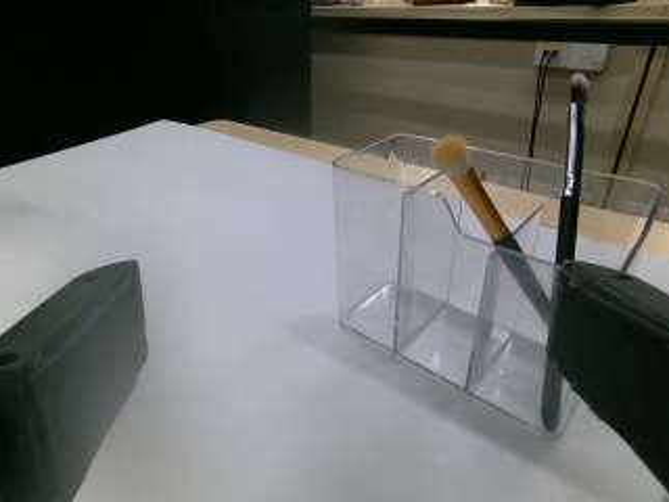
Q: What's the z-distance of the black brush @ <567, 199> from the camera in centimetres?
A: ~19.7 cm
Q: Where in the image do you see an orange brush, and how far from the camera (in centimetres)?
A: <473, 199>, 16.5 cm
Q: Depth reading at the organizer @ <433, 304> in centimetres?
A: ~21.3 cm
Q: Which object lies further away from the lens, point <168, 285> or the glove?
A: No glove in this image
